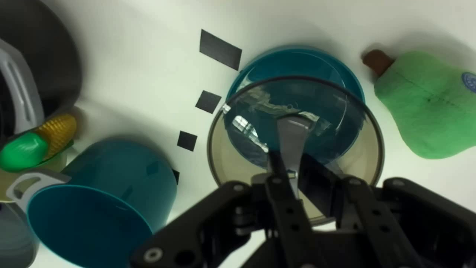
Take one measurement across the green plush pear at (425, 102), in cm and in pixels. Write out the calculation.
True size ≈ 7.8 cm
Opposite edges: (425, 52), (425, 158)
Apparent size = 158 - 52 = 106 px
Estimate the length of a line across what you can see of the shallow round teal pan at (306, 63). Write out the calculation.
True size ≈ 8.6 cm
Opposite edges: (239, 72), (353, 73)
Apparent size = √((353 - 239)² + (73 - 72)²) = 114 px
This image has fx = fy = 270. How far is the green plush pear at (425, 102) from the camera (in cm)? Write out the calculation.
Depth = focal length × true size / apparent size = 270 × 7.8 / 106 = 19.9 cm
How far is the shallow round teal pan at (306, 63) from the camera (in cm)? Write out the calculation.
Depth = focal length × true size / apparent size = 270 × 8.6 / 114 = 20.4 cm
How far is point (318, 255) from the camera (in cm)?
7.5
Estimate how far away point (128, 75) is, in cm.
24.8
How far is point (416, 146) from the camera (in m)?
0.21
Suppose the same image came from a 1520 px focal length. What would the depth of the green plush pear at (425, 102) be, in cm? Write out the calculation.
Depth = focal length × true size / apparent size = 1520 × 7.8 / 106 = 111.8 cm
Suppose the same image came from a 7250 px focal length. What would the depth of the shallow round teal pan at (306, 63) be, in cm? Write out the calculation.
Depth = focal length × true size / apparent size = 7250 × 8.6 / 114 = 546.9 cm
